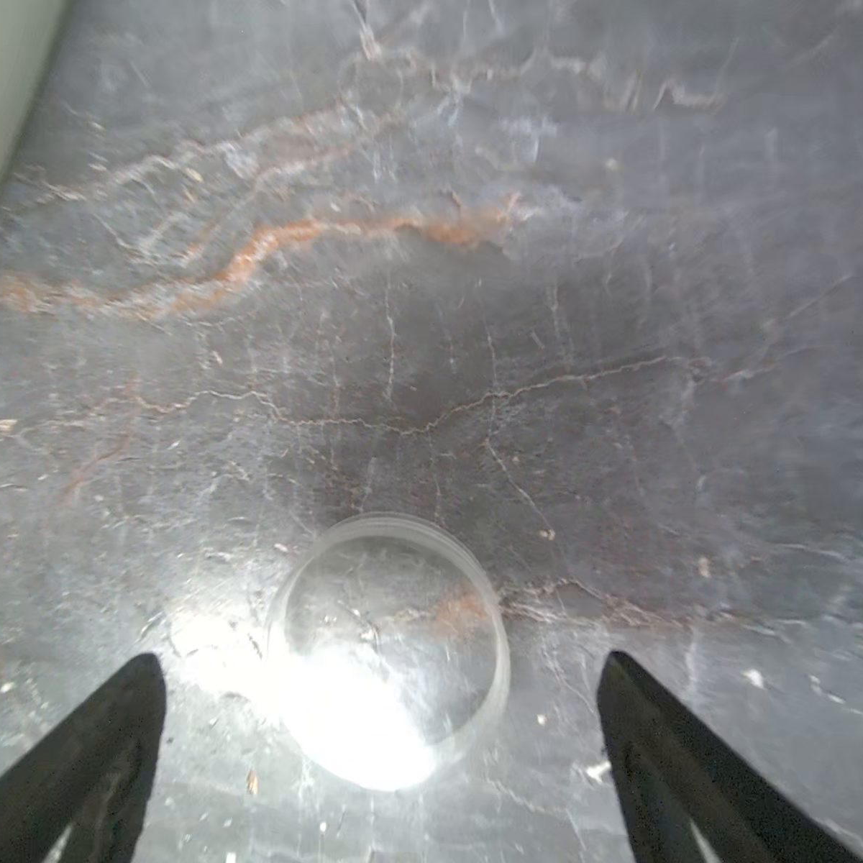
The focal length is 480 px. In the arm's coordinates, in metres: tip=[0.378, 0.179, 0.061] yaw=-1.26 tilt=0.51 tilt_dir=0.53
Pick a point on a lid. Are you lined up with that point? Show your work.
Lid: pixel (376, 590)
Where the gripper would land: (404, 612)
Error right in the image ≈ -0.008 m
Error up in the image ≈ 0.006 m
Image right, in the arm's axes = (cos(yaw), sin(yaw)) = (cos(-1.26), sin(-1.26)) = (0.306, -0.952)
Image up, in the arm's axes = (-sin(yaw), cos(yaw)) = (0.952, 0.306)
Move = error right * image right + error up * image up = -0.008 * (0.306, -0.952) + 0.006 * (0.952, 0.306) = (0.003, 0.009) m
New position = tip + move = (0.378, 0.179) + (0.003, 0.009) = (0.381, 0.188) m
Length of the move = sqrt(0.003^2 + 0.009^2) = 0.009 m
Lined up (within 0.02 m)? 0.009 < 0.02, so yes
